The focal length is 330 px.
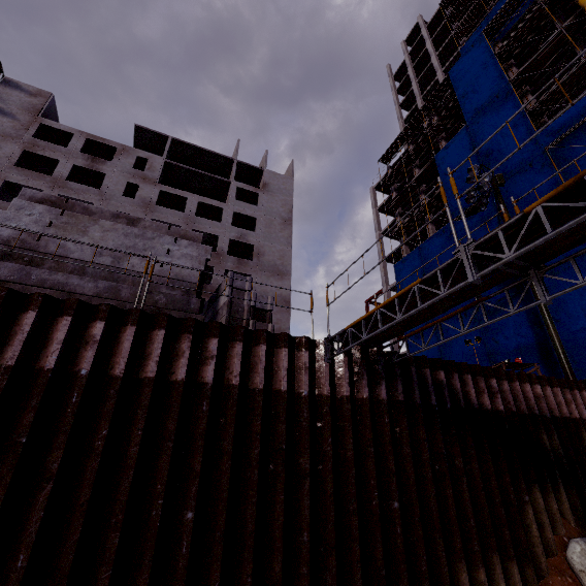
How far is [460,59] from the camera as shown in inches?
1195

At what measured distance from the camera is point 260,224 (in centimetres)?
3944

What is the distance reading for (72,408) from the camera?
5.35 m

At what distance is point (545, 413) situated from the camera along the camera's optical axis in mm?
9697

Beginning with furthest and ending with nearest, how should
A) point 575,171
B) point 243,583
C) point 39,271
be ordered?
point 575,171 → point 39,271 → point 243,583

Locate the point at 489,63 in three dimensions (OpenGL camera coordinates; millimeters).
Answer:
(16883, 19712, -26871)

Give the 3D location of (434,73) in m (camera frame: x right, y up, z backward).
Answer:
(20.76, 32.05, -46.15)

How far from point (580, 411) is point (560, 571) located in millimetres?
5166

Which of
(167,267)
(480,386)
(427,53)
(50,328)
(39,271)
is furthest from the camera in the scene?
(427,53)

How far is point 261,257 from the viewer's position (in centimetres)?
3745

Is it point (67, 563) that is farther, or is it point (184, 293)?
point (184, 293)

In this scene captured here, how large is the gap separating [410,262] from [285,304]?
1368 centimetres

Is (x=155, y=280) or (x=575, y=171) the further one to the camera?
(x=575, y=171)

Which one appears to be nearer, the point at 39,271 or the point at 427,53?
the point at 39,271

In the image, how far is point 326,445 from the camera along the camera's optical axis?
667cm

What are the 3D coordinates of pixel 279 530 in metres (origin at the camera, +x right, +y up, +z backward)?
(-0.22, -3.99, -5.73)

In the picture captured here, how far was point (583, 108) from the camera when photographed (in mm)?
19217

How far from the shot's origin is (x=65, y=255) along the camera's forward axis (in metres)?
6.93

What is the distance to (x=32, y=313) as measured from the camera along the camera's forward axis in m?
5.67

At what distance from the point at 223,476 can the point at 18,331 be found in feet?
13.4

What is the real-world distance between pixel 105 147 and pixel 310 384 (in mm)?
40376

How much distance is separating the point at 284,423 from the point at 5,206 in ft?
114

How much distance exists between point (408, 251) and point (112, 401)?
113ft
